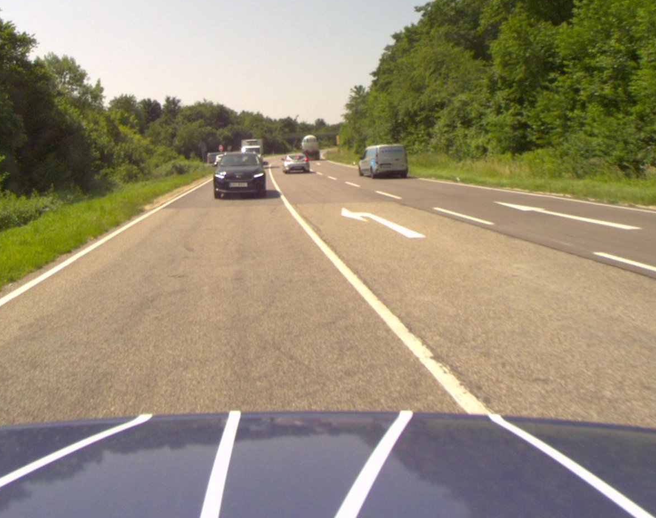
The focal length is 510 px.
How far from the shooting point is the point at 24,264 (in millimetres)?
7733

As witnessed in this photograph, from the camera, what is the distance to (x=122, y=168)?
1183 inches

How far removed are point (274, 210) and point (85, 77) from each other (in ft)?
104

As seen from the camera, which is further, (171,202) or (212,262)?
(171,202)

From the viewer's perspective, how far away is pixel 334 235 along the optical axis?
1025 centimetres

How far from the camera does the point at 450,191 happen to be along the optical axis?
1947 cm

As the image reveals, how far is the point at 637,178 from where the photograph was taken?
19.4 meters

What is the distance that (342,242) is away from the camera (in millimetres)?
9484

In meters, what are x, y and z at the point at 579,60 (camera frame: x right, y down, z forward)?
(9.60, -7.84, 20.83)

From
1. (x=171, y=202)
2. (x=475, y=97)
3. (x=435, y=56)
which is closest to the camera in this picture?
(x=171, y=202)

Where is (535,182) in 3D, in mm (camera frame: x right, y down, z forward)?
(7322, -2934, 20043)

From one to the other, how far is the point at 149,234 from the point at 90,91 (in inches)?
1424

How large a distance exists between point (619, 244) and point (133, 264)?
7.82 meters

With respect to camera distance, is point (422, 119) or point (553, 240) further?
point (422, 119)

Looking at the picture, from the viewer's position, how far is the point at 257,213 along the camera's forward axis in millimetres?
14196

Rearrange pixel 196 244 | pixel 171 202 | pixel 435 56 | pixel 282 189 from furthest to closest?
1. pixel 435 56
2. pixel 282 189
3. pixel 171 202
4. pixel 196 244

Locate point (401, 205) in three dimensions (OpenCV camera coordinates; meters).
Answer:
(2.02, -1.65, 15.64)

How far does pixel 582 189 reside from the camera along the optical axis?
17.1 meters

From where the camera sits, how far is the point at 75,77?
1535 inches

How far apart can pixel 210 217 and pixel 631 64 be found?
1586cm

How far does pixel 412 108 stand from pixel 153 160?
2336cm

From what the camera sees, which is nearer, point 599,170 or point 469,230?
point 469,230

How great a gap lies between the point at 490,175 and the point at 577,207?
12540mm
